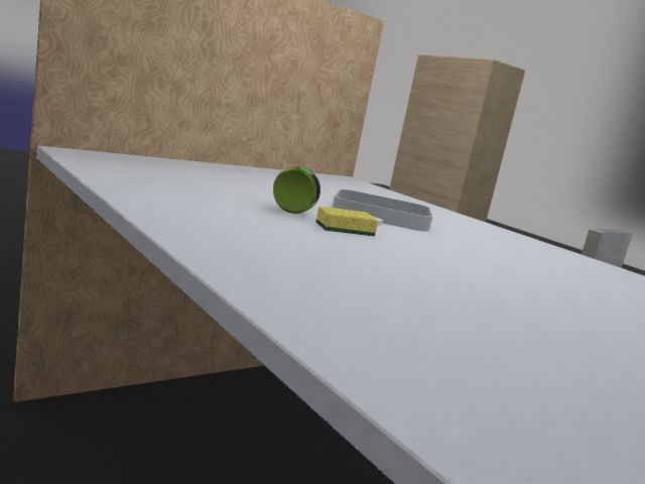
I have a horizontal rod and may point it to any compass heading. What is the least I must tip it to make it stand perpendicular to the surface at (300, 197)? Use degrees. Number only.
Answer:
0
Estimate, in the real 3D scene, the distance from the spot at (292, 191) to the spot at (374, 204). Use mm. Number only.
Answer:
294
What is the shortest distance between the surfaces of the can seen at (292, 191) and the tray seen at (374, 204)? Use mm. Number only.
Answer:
80
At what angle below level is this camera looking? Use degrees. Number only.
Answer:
13
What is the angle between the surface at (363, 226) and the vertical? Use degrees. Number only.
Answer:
1
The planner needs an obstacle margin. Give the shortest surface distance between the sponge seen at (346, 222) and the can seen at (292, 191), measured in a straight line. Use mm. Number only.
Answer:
30
